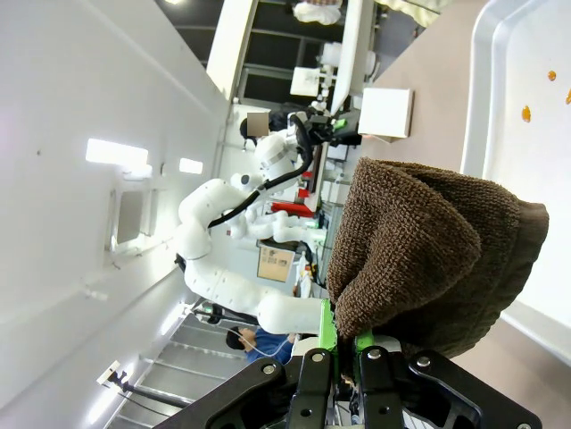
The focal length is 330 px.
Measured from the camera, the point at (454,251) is 3.5 inches away.
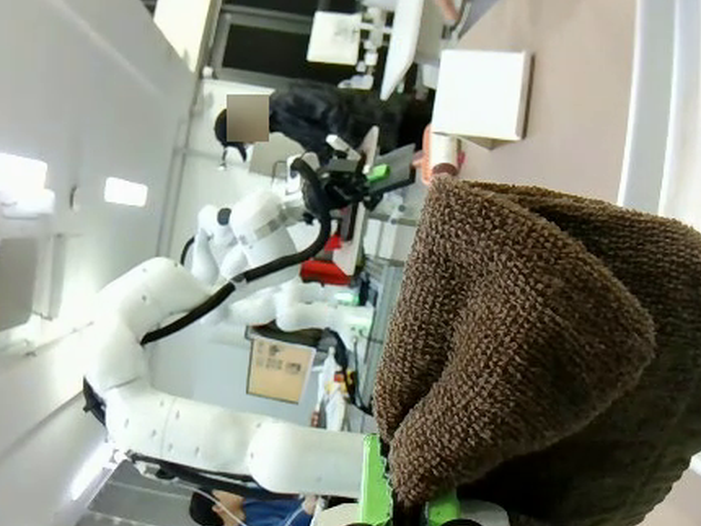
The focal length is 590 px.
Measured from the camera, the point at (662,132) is 14.1 inches away.
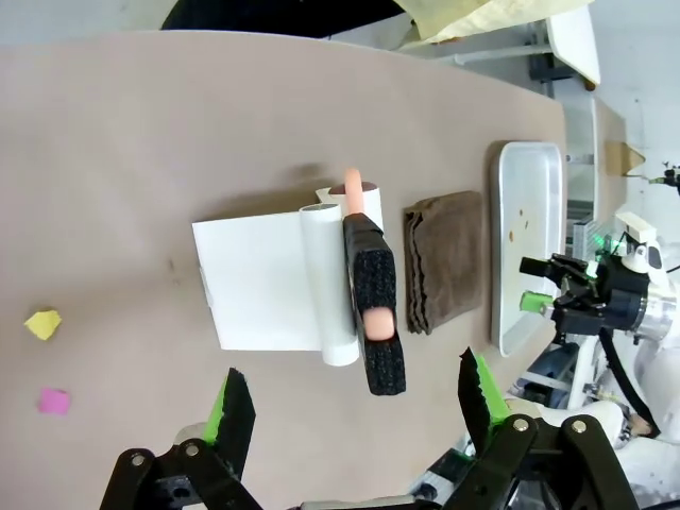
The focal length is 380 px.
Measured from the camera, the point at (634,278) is 14.0 inches away.
